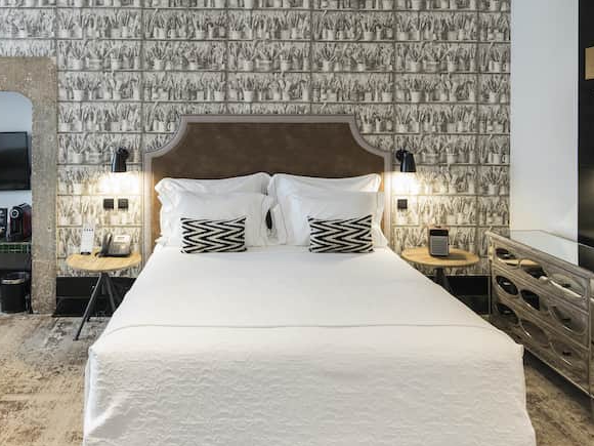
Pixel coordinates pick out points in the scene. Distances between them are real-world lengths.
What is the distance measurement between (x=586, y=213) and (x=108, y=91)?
11.4 feet

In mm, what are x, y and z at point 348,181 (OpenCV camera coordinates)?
(387, -317, 4846)

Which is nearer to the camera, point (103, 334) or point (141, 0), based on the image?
point (103, 334)

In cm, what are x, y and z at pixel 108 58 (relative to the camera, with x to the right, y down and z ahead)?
(-147, -128, 473)

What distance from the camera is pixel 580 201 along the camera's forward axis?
4.29 meters

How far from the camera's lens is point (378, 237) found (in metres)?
4.65

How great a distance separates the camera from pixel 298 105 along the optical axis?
493 centimetres

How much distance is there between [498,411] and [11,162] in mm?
4618

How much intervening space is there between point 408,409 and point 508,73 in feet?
11.4

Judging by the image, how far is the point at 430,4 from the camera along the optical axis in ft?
16.3

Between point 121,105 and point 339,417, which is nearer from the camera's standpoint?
point 339,417

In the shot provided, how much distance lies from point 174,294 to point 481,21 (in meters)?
3.43

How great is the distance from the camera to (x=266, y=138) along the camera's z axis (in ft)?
15.9

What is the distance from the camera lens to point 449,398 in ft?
8.15

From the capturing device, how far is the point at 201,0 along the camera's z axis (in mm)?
4770

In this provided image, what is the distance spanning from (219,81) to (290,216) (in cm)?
122

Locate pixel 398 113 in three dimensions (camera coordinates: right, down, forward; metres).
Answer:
(0.80, -0.87, 5.02)

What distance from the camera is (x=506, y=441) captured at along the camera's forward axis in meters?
2.49

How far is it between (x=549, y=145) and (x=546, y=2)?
1007 mm

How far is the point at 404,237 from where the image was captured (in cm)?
514

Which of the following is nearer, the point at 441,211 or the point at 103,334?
the point at 103,334
